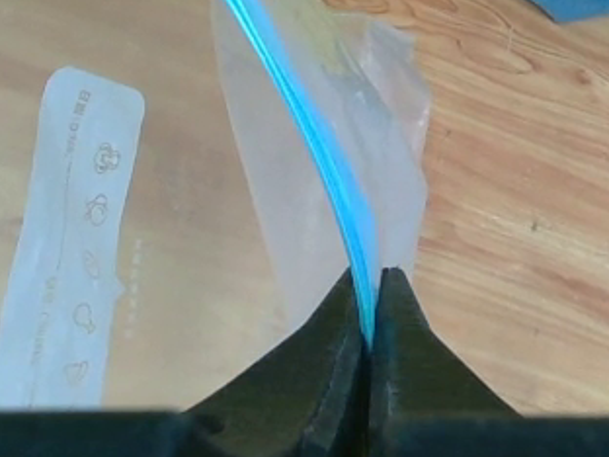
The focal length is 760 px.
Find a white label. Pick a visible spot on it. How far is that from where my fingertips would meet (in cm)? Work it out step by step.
Where the fingertips would meet: at (375, 288), depth ≈ 14.9 cm
White label: at (73, 233), depth ≈ 32.9 cm
Ahead = object depth - fingertip depth = 32.9 - 14.9 = 18.0 cm
Right of the fingertips ≈ -13.9 cm
Down from the fingertips ≈ 0.0 cm
Total distance = sqrt(ahead^2 + right^2 + down^2) = sqrt(18.0^2 + (-13.9)^2 + 0.0^2) = 22.7 cm
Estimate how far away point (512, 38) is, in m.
0.409
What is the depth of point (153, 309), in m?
0.335
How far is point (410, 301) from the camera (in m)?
0.124
